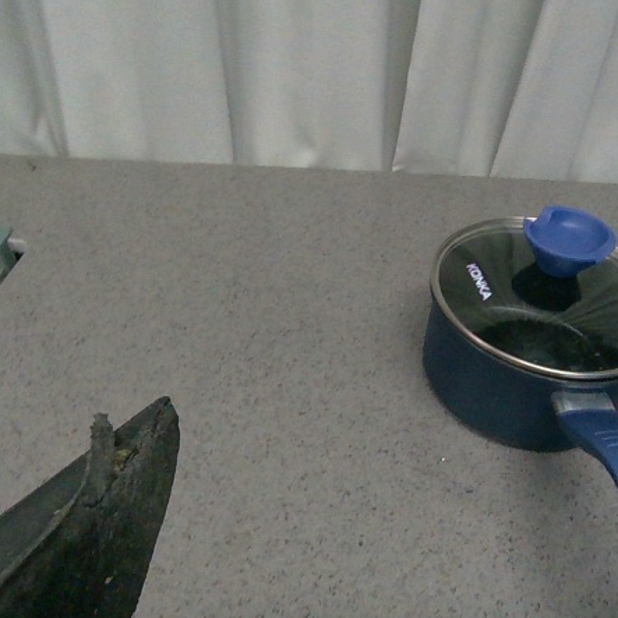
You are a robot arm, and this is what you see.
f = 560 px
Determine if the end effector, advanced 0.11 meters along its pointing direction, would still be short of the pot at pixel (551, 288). yep
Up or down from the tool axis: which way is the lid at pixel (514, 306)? down
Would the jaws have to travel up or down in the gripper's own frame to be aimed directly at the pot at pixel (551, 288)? down
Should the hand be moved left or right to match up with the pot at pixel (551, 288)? right
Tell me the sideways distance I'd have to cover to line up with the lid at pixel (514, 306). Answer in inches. right: 4
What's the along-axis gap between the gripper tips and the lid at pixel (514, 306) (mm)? 245
